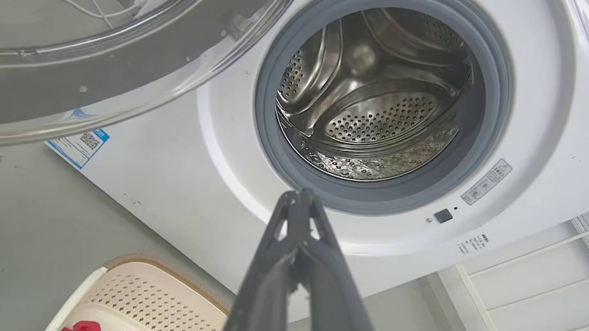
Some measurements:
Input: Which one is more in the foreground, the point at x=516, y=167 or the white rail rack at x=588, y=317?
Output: The point at x=516, y=167
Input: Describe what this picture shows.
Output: A gripper points toward an open, empty white front-loading washing machine, with a light-coloured basket holding something red on the floor nearby.
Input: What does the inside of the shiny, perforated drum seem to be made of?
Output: Metal
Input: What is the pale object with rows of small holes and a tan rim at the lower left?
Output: A laundry basket
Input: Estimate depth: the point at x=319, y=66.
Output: 78.6 cm
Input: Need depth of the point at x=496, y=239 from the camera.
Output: 49.0 cm
